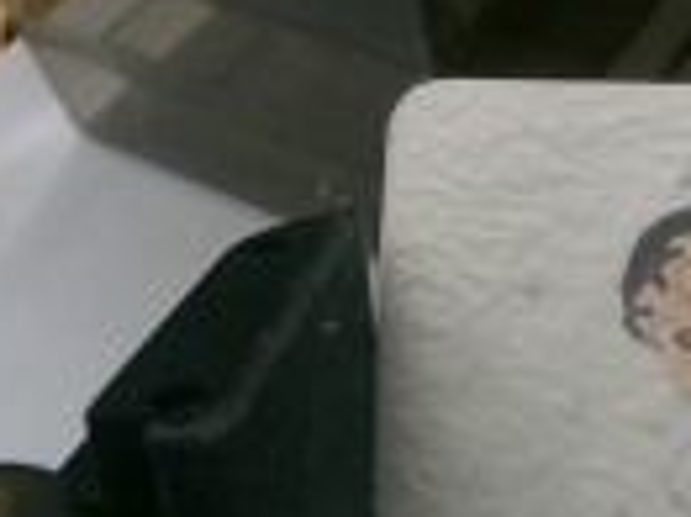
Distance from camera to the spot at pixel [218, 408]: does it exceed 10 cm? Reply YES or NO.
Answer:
NO
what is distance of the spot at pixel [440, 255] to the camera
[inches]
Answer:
about 3.7 in
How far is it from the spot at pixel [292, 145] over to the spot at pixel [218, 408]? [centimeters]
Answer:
about 20.0 cm
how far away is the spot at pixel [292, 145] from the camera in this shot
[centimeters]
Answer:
about 26.8 cm
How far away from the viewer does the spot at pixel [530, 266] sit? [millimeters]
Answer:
about 91 mm
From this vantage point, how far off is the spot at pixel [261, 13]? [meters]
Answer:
about 0.239 m
